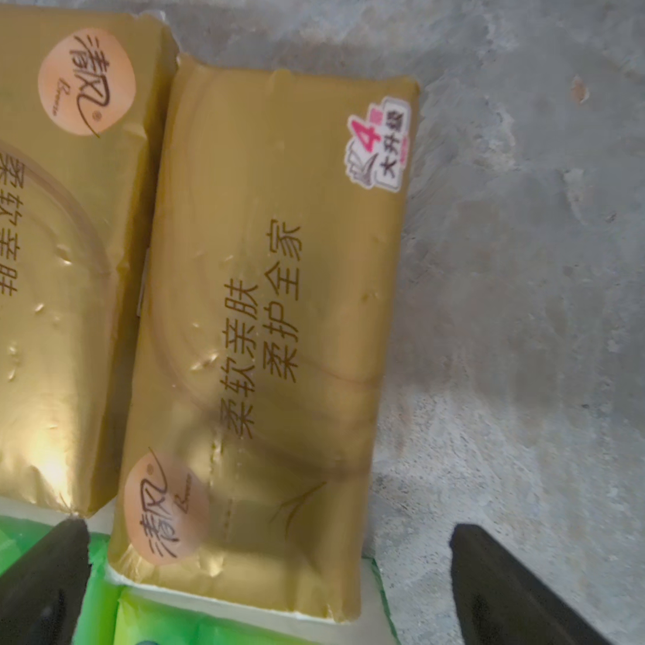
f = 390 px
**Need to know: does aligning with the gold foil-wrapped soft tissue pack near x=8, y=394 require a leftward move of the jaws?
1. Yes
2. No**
1

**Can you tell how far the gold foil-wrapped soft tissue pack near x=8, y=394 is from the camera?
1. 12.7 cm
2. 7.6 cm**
1

